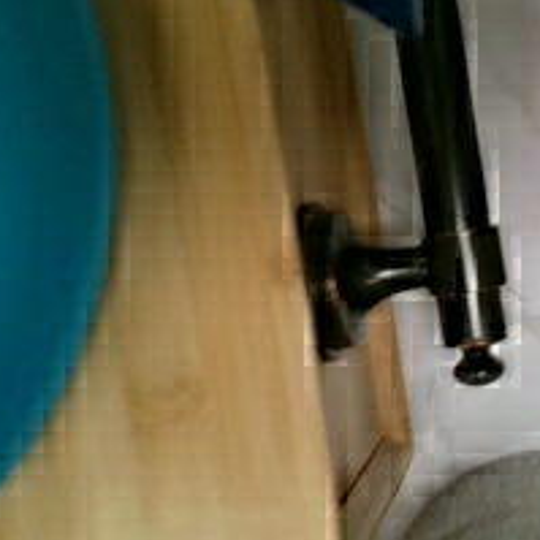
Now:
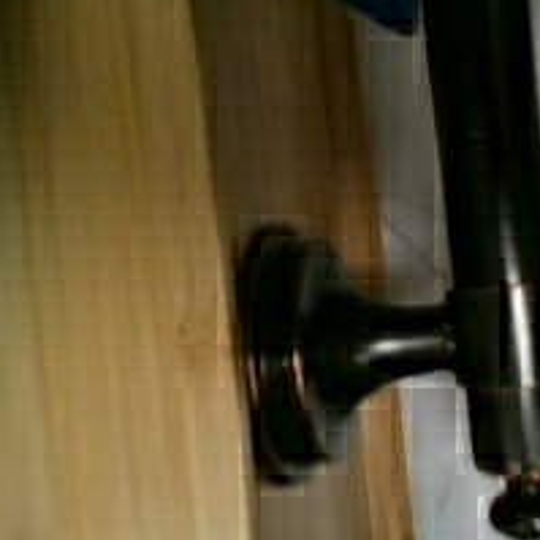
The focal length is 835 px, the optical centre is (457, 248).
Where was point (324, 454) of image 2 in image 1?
[349, 341]
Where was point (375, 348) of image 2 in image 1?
[378, 275]
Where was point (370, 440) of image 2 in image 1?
[376, 348]
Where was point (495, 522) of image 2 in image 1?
[456, 375]
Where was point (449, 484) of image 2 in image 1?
[432, 382]
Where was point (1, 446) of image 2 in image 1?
[170, 330]
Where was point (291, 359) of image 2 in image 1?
[328, 283]
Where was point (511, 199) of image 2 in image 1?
[458, 177]
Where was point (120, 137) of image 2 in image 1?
[230, 152]
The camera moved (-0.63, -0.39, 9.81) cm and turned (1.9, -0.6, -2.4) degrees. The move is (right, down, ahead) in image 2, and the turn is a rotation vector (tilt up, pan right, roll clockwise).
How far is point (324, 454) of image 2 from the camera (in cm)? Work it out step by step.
In image 1: (349, 341)
Lens distortion: small
Corrected for the turn = (349, 341) rotated by (-1.9, 0.6, 2.4) degrees = (353, 365)
Shift in y = 365 - 454 = -89 px
Pixels from centre = 365 - 248 = 117 px
Depth = (focal length · move down - pixels from centre · move ahead) / shift = (835 · (-0.39) - 117 · 9.81) / (-89) = (-325.65 - 1147.77) / (-89) = -1473.42 / (-89) = 16.6 cm
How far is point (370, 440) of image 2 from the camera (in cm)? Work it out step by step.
In image 1: (376, 348)
Lens distortion: small
Corrected for the turn = (376, 348) rotated by (-1.9, 0.6, 2.4) degrees = (380, 373)
Shift in y = 373 - 440 = -67 px
Pixels from centre = 373 - 248 = 125 px
Depth = (focal length · move down - pixels from centre · move ahead) / shift = (835 · (-0.39) - 125 · 9.81) / (-67) = (-325.65 - 1226.25) / (-67) = -1551.9 / (-67) = 23.2 cm
